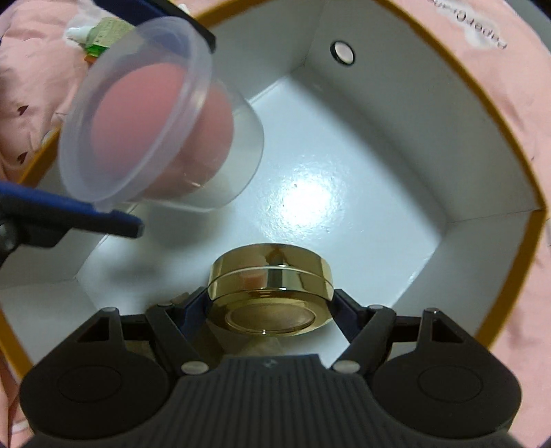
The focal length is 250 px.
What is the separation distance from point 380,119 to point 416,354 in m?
0.182

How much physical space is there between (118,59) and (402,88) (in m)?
0.164

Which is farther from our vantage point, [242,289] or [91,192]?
[242,289]

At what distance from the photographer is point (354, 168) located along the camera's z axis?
0.662ft

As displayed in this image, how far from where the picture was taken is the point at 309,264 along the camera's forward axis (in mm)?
114

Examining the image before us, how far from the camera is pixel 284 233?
193 millimetres

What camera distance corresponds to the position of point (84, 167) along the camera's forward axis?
6.9 cm

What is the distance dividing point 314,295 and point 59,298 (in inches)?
7.16

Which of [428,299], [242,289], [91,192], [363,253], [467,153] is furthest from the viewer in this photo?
[363,253]

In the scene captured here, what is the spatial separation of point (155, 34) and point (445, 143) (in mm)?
180

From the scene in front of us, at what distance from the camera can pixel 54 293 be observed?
140mm

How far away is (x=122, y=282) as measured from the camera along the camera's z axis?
6.95 inches

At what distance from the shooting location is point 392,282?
0.636 feet

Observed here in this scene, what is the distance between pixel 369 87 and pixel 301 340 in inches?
7.77

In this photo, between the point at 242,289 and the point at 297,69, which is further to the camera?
the point at 297,69

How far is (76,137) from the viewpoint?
70mm

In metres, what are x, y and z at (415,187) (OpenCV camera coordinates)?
(0.129, -0.041, 0.202)

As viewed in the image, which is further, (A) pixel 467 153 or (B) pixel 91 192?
(A) pixel 467 153

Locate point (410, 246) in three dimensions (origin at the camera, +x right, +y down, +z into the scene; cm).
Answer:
(12.0, 1.1, 19.8)

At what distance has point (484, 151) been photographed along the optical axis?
11.6 centimetres

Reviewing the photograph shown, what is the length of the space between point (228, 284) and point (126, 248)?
11.8 centimetres

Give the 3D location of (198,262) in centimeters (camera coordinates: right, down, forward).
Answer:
(-5.2, 2.1, 18.4)

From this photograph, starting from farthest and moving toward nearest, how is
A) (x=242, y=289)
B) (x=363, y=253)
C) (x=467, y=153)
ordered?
1. (x=363, y=253)
2. (x=467, y=153)
3. (x=242, y=289)
